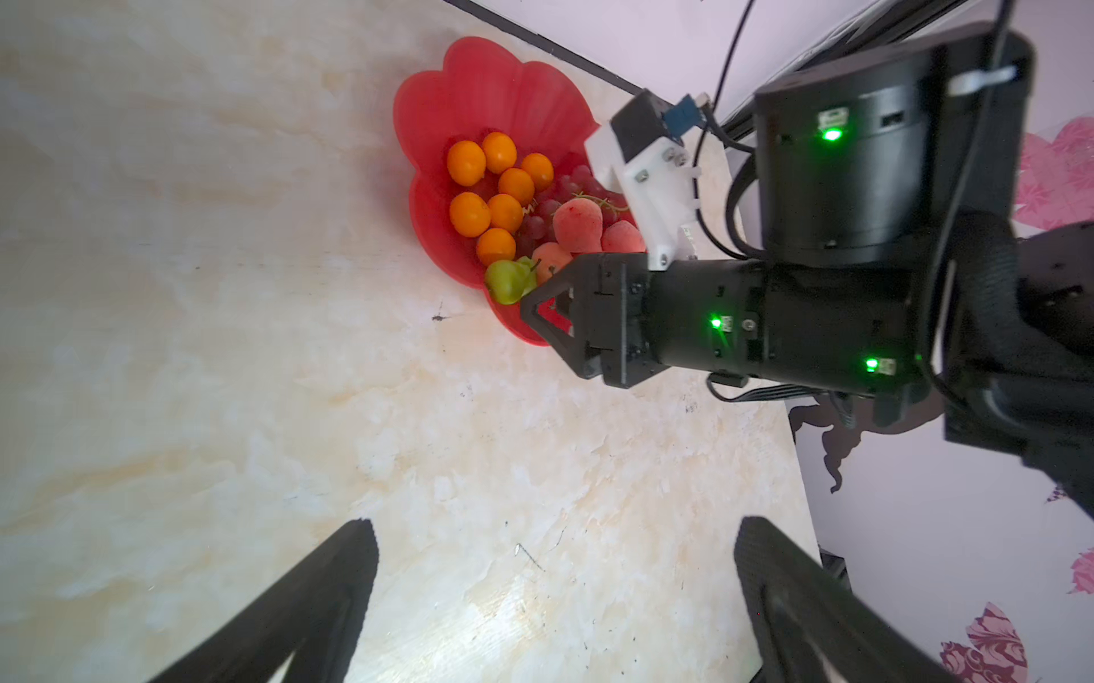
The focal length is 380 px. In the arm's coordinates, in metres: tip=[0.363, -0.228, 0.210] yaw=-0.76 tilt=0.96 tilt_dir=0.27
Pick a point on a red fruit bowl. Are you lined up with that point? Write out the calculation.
Red fruit bowl: pixel (488, 93)
Spot straight below the gripper: (366, 493)
Gap right in the picture ~ 0.049 m
Gap up in the picture ~ 0.302 m
Picture right, in the arm's axes = (cos(yaw), sin(yaw)) = (cos(-0.76), sin(-0.76)) = (0.725, -0.689)
Picture up, in the arm's axes = (-sin(yaw), cos(yaw)) = (0.689, 0.725)
Move = gap right * picture right + gap up * picture up = 0.049 * (0.725, -0.689) + 0.302 * (0.689, 0.725) = (0.244, 0.185) m
Target = tip + move = (0.363, -0.228) + (0.244, 0.185) = (0.607, -0.043) m
Length of the move = sqrt(0.244**2 + 0.185**2) = 0.306 m
Lined up (within 0.02 m)? 0.306 >= 0.02, so no
